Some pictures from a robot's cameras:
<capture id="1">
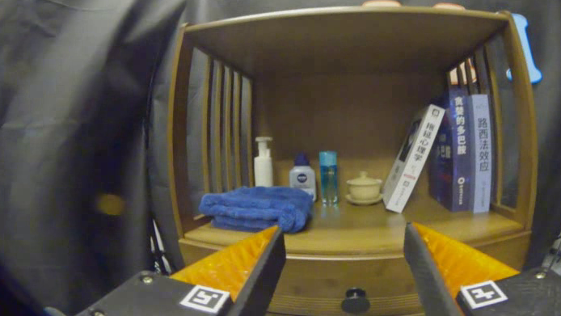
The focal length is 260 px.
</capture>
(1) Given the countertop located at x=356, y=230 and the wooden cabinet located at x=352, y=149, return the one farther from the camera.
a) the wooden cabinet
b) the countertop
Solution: a)
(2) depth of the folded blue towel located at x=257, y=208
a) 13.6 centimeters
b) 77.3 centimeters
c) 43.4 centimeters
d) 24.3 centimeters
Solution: c)
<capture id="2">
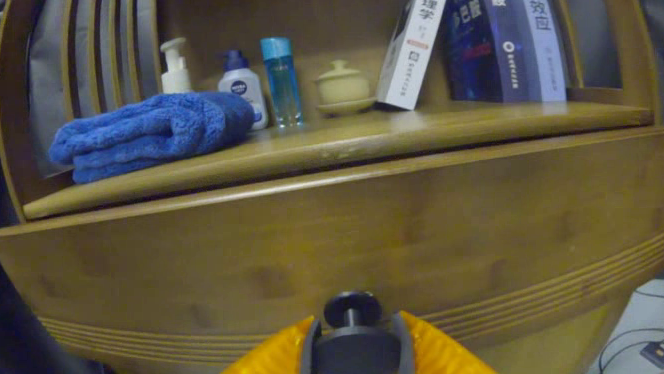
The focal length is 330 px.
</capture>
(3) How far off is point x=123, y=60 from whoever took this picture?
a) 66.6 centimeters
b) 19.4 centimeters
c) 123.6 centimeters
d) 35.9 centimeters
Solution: d)
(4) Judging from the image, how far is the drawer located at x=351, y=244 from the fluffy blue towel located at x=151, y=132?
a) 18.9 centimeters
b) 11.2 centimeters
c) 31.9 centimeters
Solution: a)
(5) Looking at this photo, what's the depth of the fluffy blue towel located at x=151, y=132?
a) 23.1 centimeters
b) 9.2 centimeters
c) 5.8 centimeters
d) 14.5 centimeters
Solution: a)
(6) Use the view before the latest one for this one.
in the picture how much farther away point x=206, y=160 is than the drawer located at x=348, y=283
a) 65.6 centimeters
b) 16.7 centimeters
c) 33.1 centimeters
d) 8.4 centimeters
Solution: b)
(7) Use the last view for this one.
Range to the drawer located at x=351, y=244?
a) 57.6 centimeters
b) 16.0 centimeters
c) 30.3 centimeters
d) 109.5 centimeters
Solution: b)
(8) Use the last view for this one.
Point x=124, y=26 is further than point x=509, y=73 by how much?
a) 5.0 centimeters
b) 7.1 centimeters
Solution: a)
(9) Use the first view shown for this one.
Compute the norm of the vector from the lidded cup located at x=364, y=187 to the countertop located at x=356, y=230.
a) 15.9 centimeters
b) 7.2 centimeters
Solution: a)
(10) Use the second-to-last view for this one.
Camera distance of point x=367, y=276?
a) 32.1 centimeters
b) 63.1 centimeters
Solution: a)
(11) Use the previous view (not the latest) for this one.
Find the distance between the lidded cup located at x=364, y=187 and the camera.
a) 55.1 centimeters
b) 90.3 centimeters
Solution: a)
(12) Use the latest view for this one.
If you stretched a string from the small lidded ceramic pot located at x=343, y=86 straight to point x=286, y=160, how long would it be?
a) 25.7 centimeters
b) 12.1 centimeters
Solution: a)
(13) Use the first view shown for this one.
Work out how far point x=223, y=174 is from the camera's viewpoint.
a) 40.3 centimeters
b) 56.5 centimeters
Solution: b)
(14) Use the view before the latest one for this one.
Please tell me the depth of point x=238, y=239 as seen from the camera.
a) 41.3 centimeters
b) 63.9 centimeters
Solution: a)
